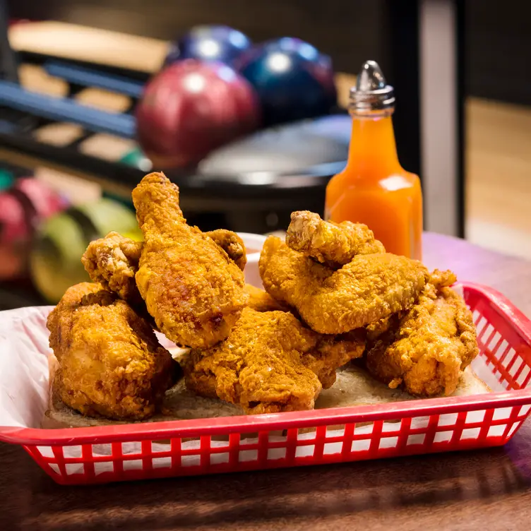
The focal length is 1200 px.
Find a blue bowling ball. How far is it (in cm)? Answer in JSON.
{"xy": [289, 80], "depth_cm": 232.8}
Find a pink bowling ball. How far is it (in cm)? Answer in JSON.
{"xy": [193, 111], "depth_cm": 221.0}
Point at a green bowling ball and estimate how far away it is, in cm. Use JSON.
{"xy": [73, 243], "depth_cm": 214.7}
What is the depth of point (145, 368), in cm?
124.1
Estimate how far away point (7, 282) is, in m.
2.331
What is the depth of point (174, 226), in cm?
128.7
